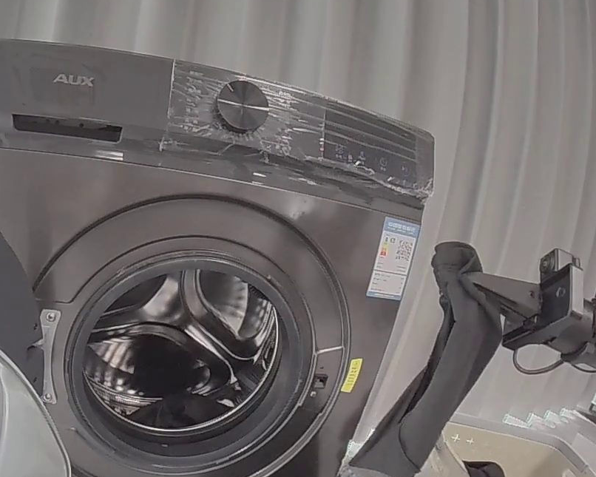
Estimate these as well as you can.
Report the depth value at the point at [63, 146]. In millimeters, please. Reply in plain English.
Its depth is about 350 millimetres.
Between the point at [7, 418] and the point at [412, 133], which is at greater depth? Reply in plain English.
It would be the point at [412, 133].
If I'm looking through this camera, how far away is the point at [322, 66] in millimeters? Reply in plain English.
Estimated at 915 millimetres.
Where along the depth axis is the point at [316, 51], counting from the camera in millimeters? Reply in plain English.
Roughly 913 millimetres.
Tell me the distance between the point at [63, 146] and the point at [310, 294]. In millimeters, please. Reply in plain English.
Roughly 354 millimetres in a straight line.
What's the camera depth reading for the point at [310, 294] in millimeters? Reply in plain English.
Its depth is about 518 millimetres.
i need the depth for the point at [373, 314]
In millimeters, please. Reply in plain English.
Maybe 560 millimetres.
